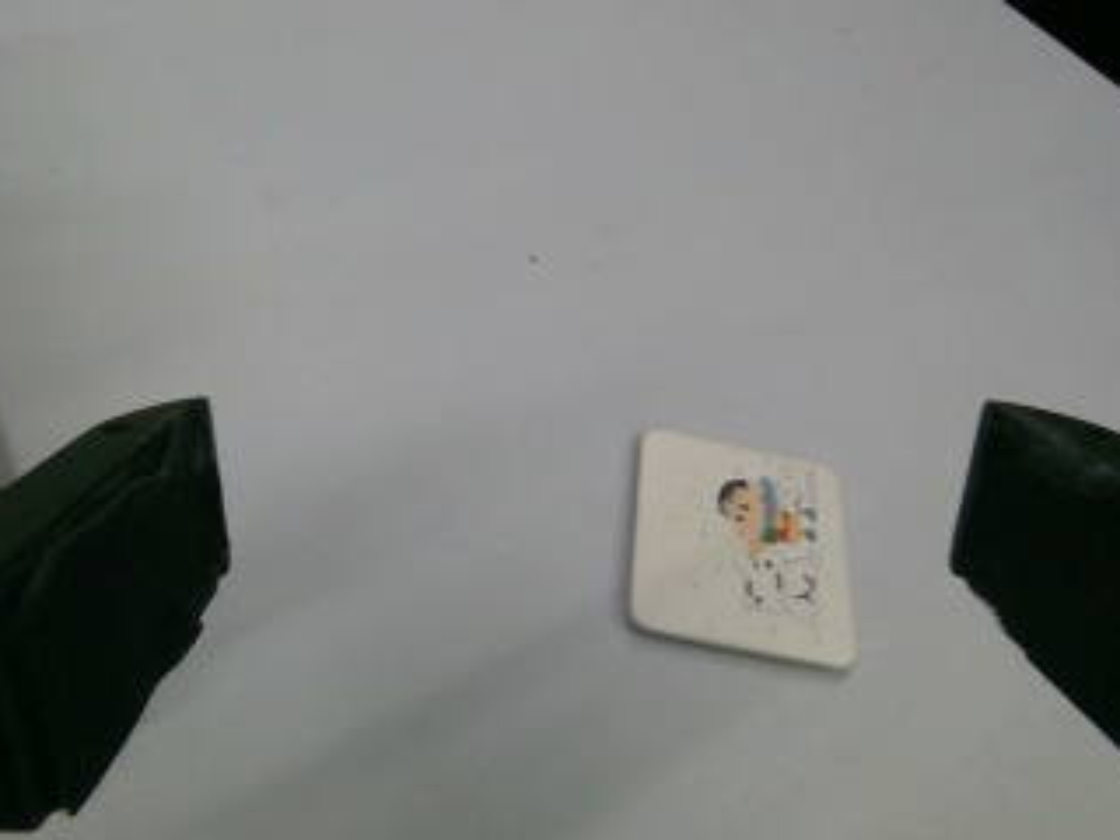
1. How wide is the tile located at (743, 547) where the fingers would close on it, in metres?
0.057 metres, roughly.
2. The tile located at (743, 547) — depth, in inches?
It's about 7.5 inches away.
